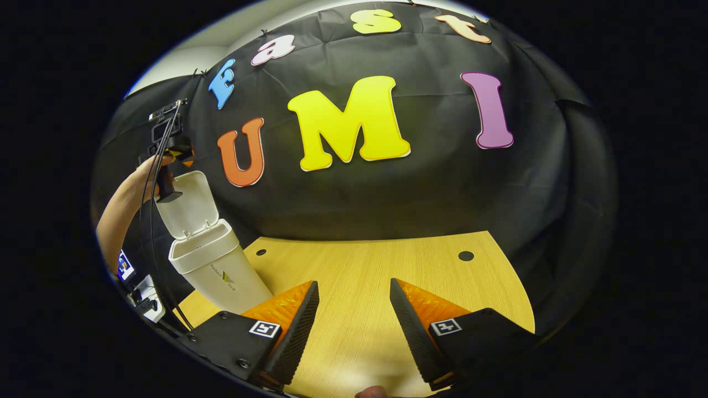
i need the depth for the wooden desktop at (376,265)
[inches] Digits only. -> 21.4
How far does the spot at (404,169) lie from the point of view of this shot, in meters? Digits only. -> 0.496
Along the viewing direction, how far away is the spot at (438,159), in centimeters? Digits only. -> 45.6
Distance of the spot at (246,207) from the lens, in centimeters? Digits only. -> 67.1
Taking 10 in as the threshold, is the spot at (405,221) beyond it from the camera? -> Yes
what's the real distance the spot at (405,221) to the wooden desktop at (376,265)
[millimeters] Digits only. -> 198
